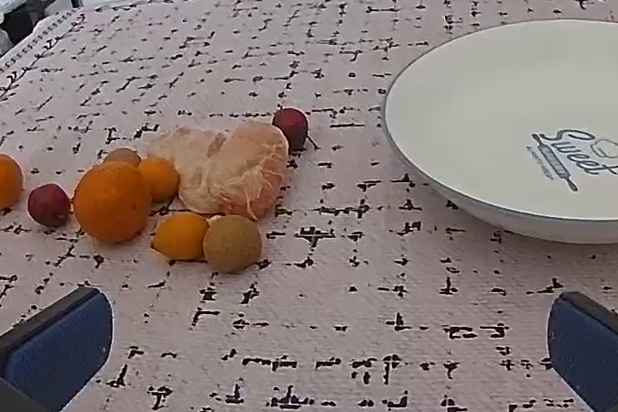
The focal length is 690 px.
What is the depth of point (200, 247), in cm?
31.8
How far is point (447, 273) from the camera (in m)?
0.292
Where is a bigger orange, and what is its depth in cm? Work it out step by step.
Pixel: (111, 198)
Opposite edges: (94, 166), (130, 238)
Apparent size = √((130 - 94)² + (238 - 166)²) = 80 px
True size ≈ 4.0 cm
Depth = focal length × true size / apparent size = 690 × 4.0 / 80 = 34.5 cm
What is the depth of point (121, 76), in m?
0.525
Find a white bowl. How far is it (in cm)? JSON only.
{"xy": [558, 132], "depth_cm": 36.5}
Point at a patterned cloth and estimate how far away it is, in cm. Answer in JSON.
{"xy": [380, 347], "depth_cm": 26.0}
